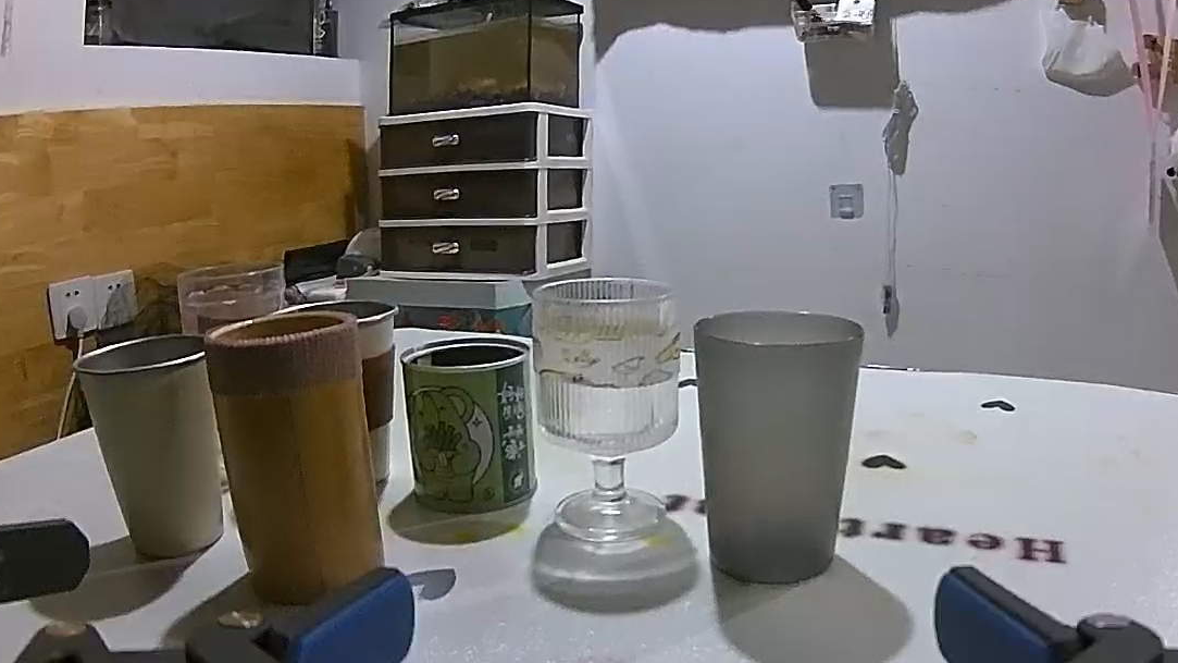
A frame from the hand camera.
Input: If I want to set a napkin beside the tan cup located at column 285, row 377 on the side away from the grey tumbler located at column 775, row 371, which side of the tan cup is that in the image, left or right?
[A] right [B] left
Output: B
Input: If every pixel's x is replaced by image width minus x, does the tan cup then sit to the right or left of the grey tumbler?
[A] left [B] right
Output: B
